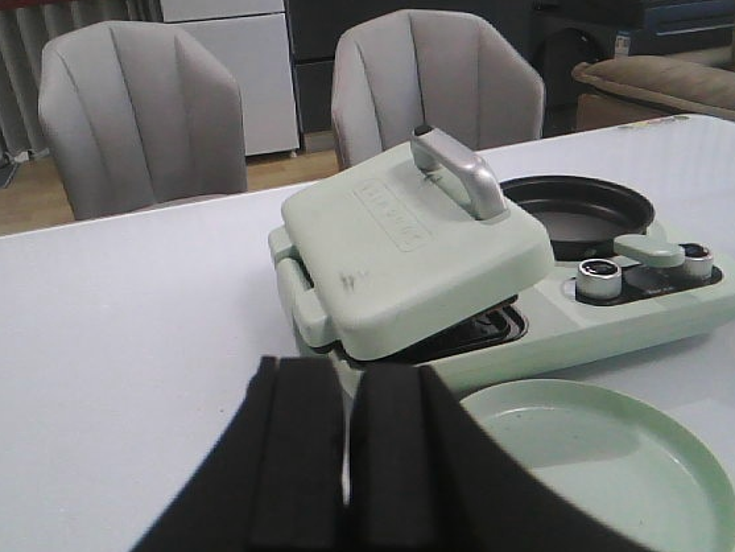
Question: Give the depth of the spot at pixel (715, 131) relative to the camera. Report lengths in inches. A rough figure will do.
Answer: 41 in.

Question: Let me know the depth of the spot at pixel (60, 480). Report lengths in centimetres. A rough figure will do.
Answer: 46 cm.

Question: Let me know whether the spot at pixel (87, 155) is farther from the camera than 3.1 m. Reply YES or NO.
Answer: NO.

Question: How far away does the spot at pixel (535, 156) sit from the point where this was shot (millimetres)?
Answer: 1002 mm.

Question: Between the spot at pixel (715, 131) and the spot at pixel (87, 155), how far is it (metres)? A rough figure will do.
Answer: 1.33 m.

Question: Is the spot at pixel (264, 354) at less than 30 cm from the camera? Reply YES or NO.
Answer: NO.

